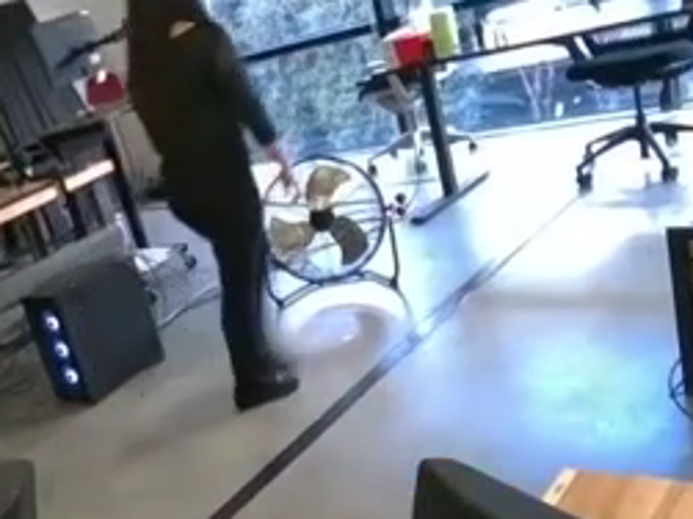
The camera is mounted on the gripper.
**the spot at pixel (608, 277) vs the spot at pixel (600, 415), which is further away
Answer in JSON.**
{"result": "spot at pixel (608, 277)"}

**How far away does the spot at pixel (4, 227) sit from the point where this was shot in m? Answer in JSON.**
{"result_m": 3.76}

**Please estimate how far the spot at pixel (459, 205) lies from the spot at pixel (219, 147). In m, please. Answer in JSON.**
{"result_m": 2.57}

